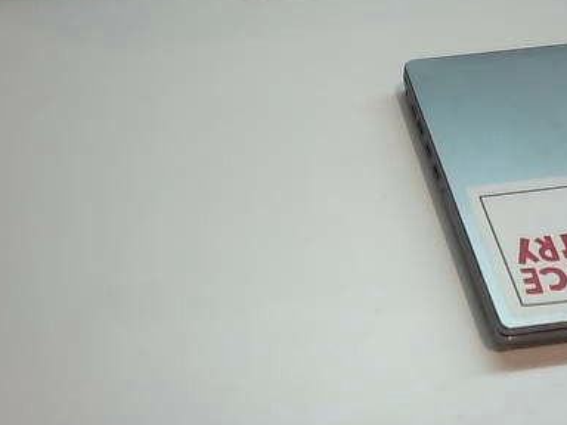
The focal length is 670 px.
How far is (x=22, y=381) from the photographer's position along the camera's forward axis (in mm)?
330

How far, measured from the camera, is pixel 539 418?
290mm

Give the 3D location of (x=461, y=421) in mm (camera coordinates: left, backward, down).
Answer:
(-80, -293, 94)

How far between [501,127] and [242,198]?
16.3cm

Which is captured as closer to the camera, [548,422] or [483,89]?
[548,422]

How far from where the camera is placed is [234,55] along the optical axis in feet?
1.69

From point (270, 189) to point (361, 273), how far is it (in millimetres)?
85

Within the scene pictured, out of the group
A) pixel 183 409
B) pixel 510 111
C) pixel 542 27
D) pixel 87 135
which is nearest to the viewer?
pixel 183 409

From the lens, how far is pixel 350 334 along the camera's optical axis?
0.33 meters

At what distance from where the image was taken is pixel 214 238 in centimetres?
38.4

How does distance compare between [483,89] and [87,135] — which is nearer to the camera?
[483,89]

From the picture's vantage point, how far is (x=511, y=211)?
13.86 inches

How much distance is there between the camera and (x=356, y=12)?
0.55 m

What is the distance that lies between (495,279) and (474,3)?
31.0 cm

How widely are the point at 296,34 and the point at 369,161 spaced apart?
159 mm

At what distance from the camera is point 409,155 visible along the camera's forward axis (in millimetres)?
421

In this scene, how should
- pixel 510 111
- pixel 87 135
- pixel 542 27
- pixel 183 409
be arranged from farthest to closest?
1. pixel 542 27
2. pixel 87 135
3. pixel 510 111
4. pixel 183 409

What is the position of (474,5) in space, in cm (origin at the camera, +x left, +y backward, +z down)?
(-15.7, -54.4, -17.1)

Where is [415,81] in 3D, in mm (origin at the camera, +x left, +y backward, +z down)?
(-87, -439, -87)

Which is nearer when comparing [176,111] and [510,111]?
[510,111]

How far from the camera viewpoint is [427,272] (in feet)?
1.16

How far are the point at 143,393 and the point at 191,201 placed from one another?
0.13 meters

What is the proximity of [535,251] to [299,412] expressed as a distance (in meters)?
0.14
